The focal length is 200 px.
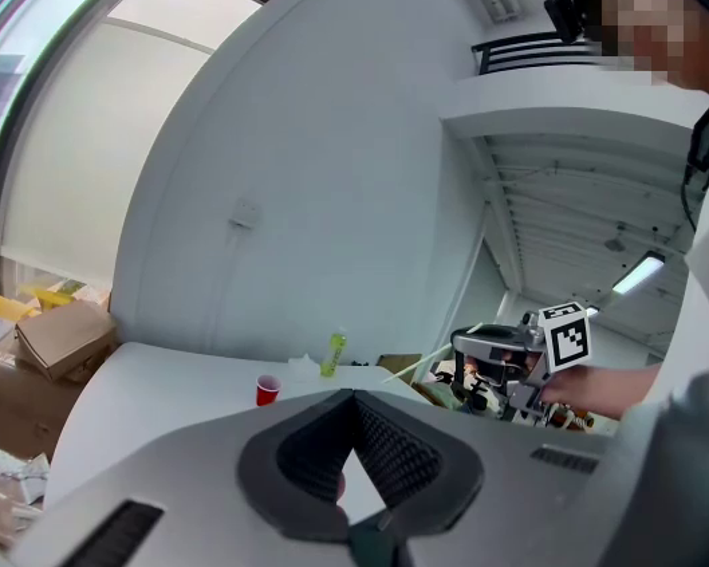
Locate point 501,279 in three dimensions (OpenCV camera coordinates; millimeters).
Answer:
(3373, -134, 4057)

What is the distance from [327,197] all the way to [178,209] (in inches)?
21.49

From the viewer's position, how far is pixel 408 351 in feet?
5.204

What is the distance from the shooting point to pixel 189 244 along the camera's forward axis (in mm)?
537

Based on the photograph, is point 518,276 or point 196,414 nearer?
point 196,414

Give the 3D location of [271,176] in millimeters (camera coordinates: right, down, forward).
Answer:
(-292, -384, 649)

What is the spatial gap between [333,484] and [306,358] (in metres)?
0.659

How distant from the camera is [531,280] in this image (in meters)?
3.981

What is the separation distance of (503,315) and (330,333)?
5.343m

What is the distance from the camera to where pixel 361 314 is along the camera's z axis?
1.114 m

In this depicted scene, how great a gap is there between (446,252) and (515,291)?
438.6cm

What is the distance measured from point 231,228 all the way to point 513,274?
4.911 meters

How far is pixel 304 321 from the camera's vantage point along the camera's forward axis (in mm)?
890

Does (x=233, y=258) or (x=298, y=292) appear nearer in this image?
(x=233, y=258)

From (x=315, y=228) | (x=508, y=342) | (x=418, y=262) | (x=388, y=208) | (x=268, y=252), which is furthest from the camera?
(x=418, y=262)

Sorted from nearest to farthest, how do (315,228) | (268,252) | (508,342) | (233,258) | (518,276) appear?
(508,342), (233,258), (268,252), (315,228), (518,276)

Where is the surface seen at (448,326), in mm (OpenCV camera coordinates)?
(957, 429, 1921)

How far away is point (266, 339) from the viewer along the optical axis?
78.7cm

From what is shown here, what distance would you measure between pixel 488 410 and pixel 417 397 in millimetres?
2976

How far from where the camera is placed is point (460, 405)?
1.369 meters

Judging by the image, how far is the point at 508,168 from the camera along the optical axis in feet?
5.144

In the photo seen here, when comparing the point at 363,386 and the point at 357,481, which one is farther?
the point at 363,386

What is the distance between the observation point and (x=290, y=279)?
79.9 cm
